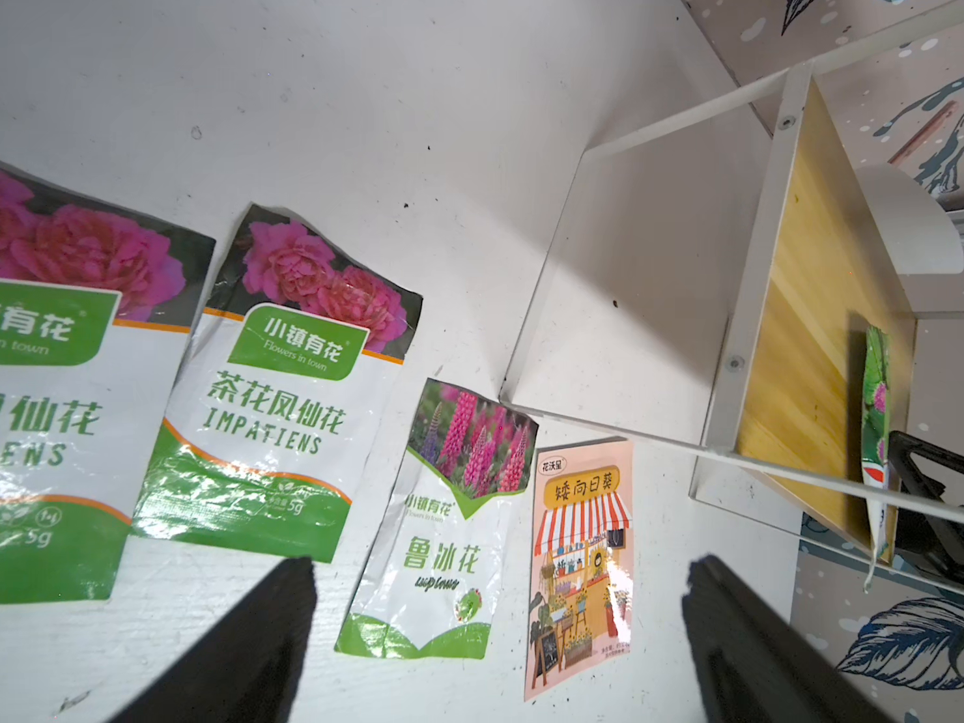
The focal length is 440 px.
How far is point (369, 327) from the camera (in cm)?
24.7
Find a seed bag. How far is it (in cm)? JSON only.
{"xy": [41, 289], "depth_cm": 16.8}
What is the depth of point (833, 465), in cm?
25.5
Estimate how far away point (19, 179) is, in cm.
16.4
